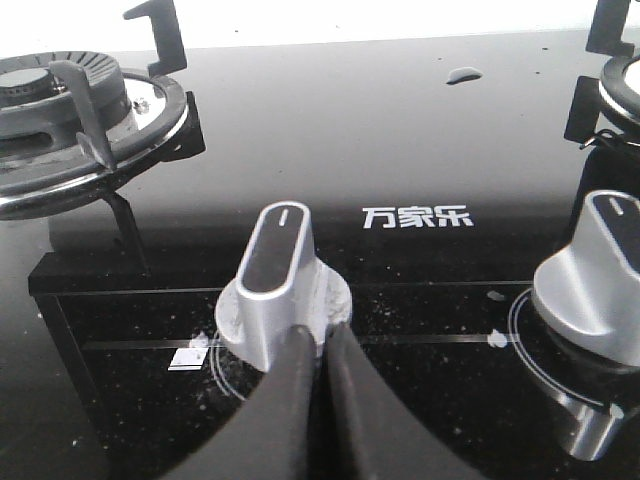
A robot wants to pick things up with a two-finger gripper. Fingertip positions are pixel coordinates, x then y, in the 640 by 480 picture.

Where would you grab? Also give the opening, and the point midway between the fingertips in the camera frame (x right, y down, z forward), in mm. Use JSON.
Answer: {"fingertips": [[184, 337], [384, 303]], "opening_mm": 65, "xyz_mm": [-11, 33, 160]}

